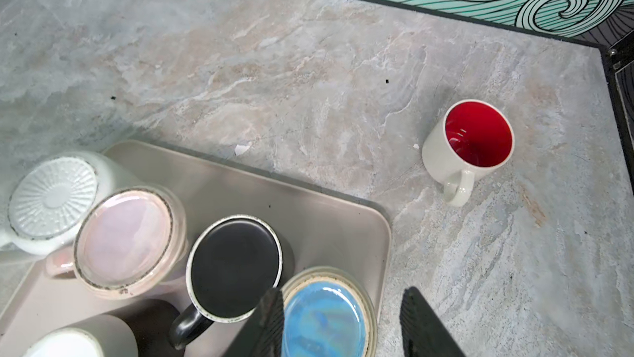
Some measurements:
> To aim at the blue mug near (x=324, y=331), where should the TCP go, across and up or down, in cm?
Left 1.1 centimeters, then down 11.7 centimeters
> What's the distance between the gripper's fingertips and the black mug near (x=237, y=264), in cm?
16.9 centimeters
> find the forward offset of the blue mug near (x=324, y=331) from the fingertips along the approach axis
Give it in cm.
6.2 centimeters
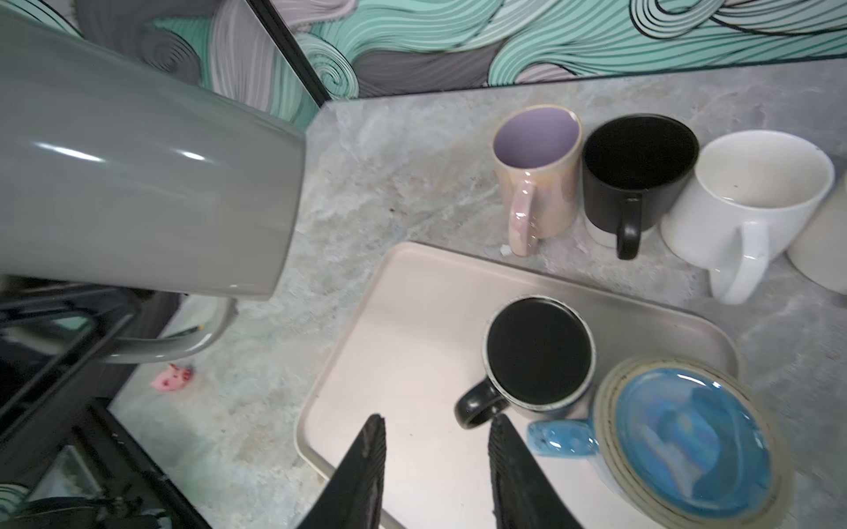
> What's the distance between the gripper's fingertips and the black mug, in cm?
14.8 centimeters
